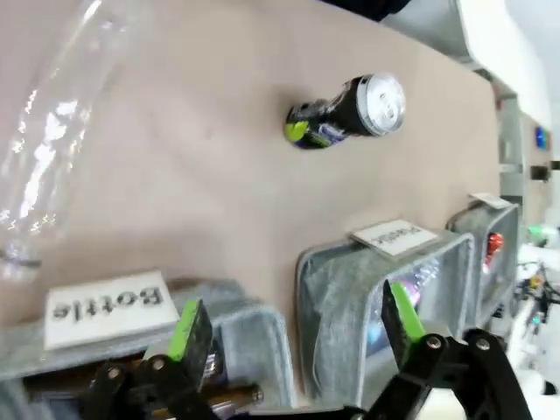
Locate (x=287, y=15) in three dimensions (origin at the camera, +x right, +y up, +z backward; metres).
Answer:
(0.009, 0.249, -0.342)

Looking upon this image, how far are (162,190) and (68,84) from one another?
0.450 ft

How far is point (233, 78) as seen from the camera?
31.4 cm

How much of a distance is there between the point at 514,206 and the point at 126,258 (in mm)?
786

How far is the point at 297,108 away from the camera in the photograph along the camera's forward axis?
0.339m

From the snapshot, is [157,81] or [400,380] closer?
[400,380]

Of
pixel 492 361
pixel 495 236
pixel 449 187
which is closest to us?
pixel 492 361

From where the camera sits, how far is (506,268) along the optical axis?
2.278 ft

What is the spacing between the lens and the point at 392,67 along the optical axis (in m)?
0.456

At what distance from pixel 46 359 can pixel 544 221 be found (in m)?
2.589

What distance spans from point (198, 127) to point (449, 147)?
49.9 cm

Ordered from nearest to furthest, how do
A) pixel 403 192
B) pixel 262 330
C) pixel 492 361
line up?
1. pixel 492 361
2. pixel 262 330
3. pixel 403 192

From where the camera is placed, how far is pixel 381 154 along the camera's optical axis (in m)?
0.446

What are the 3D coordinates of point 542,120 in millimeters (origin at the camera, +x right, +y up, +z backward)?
(1878, 678, -1640)

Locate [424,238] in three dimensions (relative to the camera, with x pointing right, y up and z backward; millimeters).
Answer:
(199, -32, -408)

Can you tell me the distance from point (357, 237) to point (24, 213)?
0.382 m

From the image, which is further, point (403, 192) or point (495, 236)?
point (495, 236)

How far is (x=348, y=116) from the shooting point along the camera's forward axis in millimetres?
265

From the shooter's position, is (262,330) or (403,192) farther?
(403,192)

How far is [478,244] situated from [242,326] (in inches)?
17.94

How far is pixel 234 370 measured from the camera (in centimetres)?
32.5

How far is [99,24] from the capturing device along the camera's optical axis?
22.9 cm

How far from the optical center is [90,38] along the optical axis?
0.227 meters
